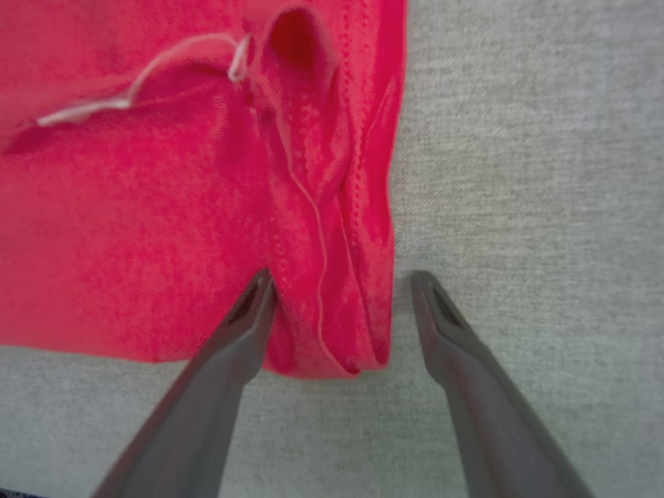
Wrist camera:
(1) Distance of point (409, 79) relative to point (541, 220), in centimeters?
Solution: 4.9 centimeters.
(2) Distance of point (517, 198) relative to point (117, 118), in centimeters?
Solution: 11.3 centimeters.
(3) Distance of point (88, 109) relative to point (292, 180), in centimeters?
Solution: 6.3 centimeters.
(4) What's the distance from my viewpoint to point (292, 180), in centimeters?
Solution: 8.9 centimeters.
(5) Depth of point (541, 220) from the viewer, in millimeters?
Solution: 86 millimeters.
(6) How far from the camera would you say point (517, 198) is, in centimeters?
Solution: 8.6 centimeters.
